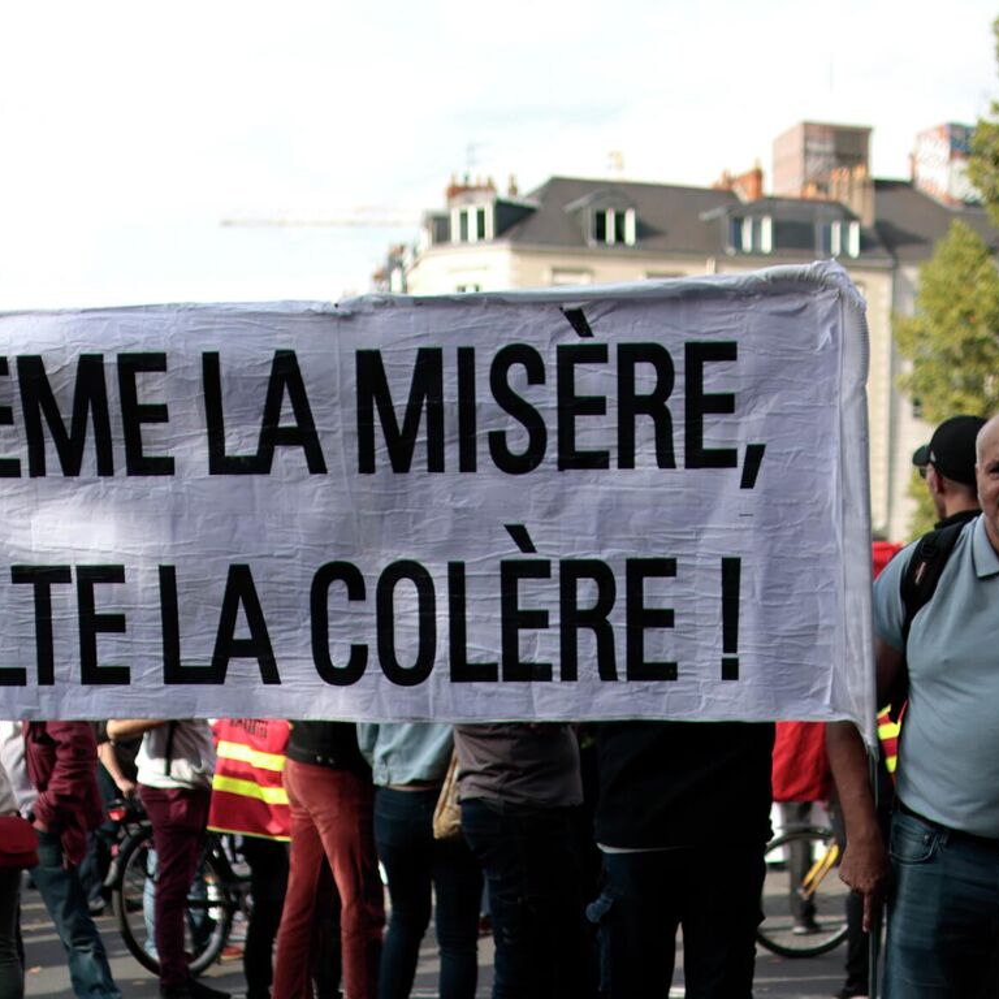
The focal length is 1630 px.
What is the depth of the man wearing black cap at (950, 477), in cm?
469.5
